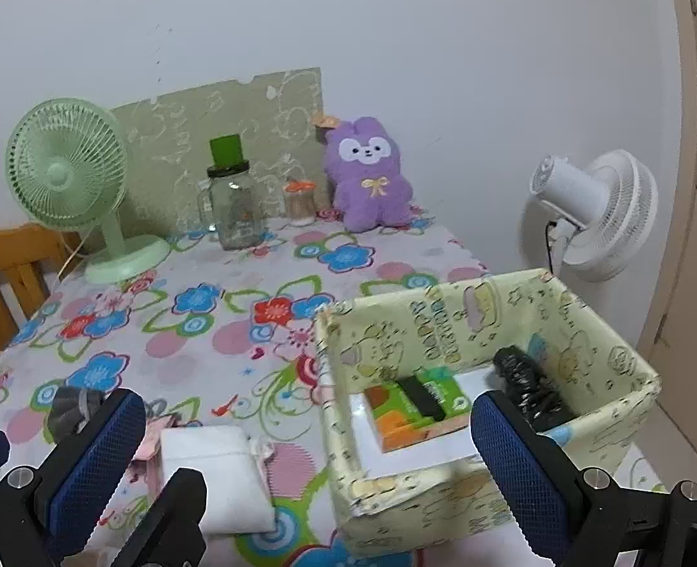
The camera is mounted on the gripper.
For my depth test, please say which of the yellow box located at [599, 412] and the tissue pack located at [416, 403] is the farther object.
the tissue pack
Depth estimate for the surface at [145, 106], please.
62.3 cm
